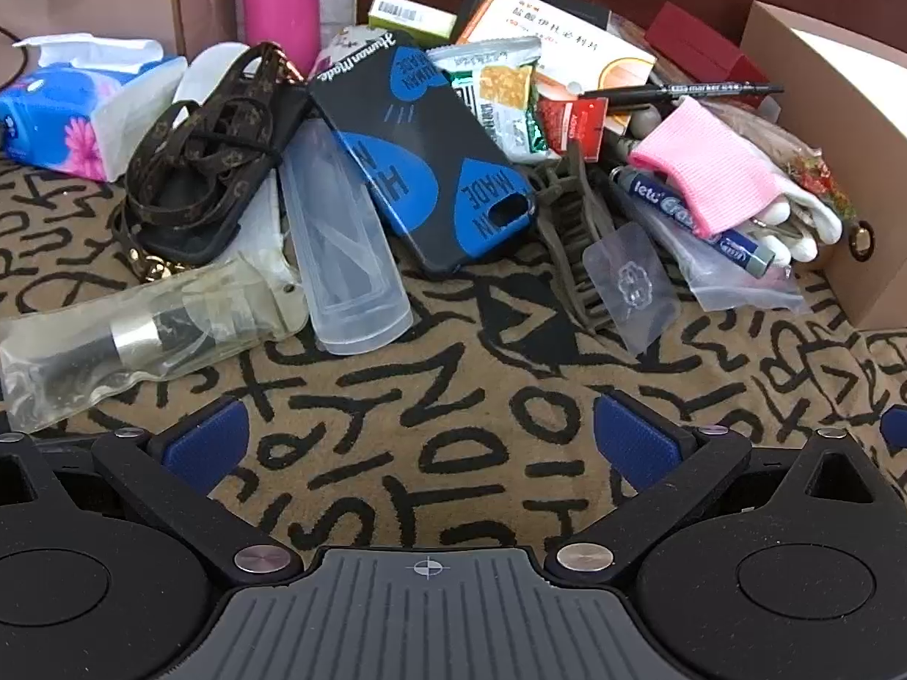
- 1.1 inches of clearance, enough for the phone case at (x=447, y=191)?
- nope
- Report the depth value at the phone case at (x=447, y=191).
- 10.9 inches
